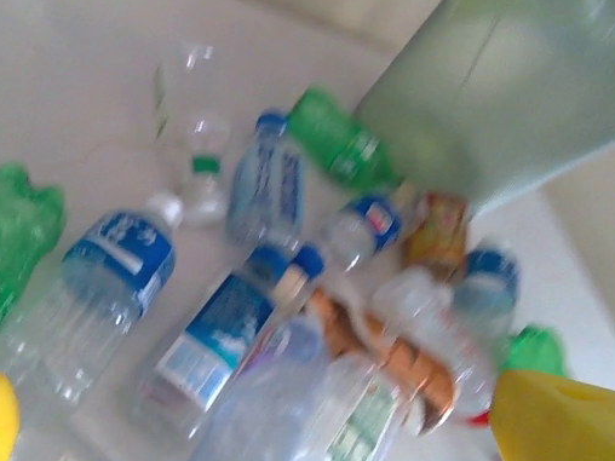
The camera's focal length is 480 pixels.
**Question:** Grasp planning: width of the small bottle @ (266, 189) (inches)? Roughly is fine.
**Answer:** 2 in.

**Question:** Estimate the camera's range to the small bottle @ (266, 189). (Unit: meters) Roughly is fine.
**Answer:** 0.39 m.

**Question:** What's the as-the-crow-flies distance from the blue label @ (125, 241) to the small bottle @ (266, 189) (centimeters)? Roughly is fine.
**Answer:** 14 cm.

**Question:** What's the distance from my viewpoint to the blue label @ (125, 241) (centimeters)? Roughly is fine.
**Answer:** 30 cm.

